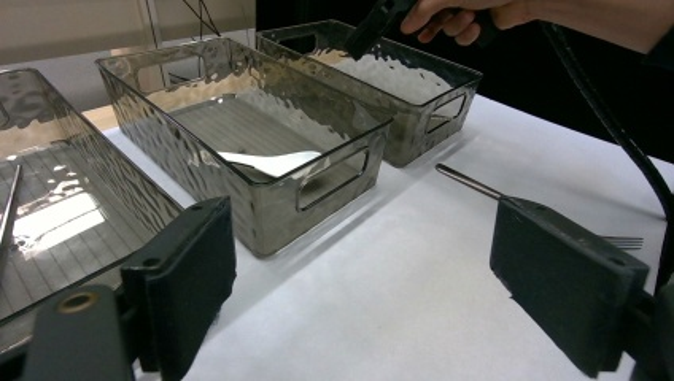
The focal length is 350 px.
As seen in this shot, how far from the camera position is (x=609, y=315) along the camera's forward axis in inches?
2.50

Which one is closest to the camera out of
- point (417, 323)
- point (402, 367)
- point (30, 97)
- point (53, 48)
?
point (402, 367)

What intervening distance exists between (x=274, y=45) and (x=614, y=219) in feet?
1.423

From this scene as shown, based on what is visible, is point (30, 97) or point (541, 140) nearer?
point (30, 97)

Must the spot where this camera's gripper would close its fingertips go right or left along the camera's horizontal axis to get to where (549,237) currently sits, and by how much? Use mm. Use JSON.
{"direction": "right", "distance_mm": 37}

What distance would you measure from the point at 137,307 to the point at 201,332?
0.67 inches

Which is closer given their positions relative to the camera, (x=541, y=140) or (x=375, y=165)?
(x=375, y=165)

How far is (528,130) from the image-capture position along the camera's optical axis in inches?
18.97

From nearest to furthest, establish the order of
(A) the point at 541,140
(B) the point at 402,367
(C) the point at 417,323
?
(B) the point at 402,367, (C) the point at 417,323, (A) the point at 541,140

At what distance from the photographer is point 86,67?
1.336 meters

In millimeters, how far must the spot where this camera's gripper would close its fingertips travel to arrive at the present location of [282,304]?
155

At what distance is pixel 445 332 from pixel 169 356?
21.3 cm

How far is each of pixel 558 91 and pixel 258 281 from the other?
74.2 cm

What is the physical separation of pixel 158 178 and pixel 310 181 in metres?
0.146

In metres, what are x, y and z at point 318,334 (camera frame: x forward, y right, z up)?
(0.228, -0.012, -0.095)

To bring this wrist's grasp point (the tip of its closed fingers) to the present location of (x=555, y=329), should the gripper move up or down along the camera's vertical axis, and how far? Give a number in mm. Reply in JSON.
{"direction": "down", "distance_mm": 23}

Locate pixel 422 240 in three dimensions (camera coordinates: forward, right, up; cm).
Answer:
(30.2, 7.4, -4.3)

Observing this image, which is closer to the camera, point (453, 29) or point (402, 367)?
point (402, 367)

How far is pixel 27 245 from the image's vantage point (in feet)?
0.828

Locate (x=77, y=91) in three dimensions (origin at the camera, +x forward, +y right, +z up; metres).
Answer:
(1.332, -1.012, 0.389)

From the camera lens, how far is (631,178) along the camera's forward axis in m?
0.417

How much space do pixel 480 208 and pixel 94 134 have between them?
0.343 m

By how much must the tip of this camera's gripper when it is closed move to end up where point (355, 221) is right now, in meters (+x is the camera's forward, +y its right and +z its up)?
(0.199, 0.007, -0.020)

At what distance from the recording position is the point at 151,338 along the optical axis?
64 mm

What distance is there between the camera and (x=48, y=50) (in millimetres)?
1279

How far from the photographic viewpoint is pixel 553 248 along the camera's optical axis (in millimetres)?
74

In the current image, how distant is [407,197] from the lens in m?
0.346
